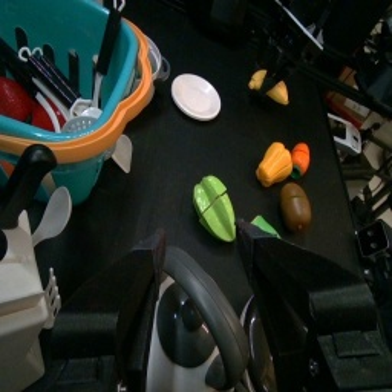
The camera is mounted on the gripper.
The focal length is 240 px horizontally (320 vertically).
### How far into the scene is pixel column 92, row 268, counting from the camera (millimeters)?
296 millimeters

